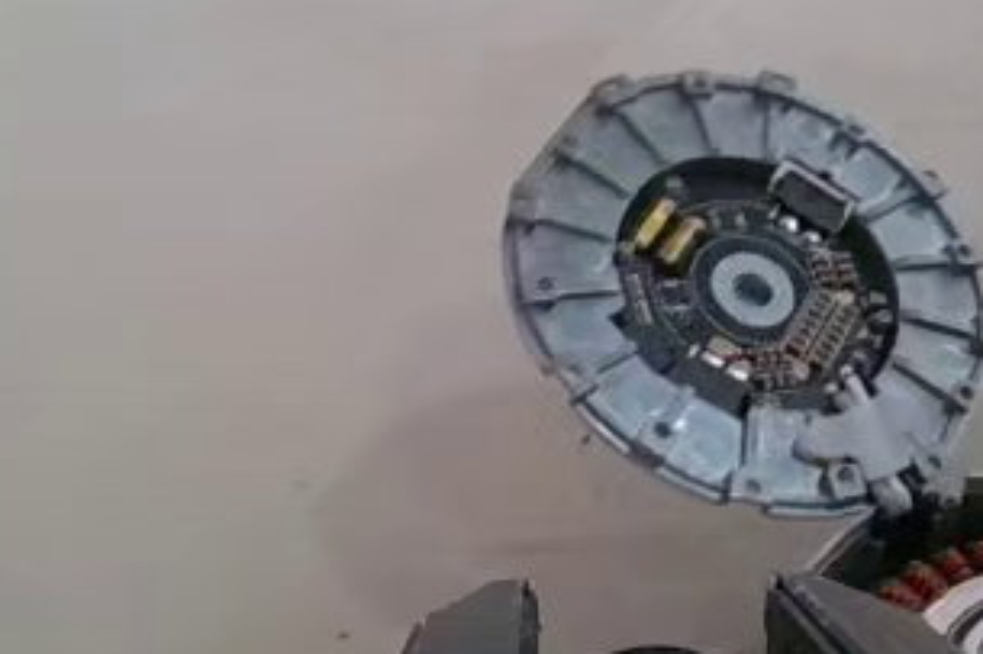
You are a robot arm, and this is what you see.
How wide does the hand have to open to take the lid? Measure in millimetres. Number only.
71

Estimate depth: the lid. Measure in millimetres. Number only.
186

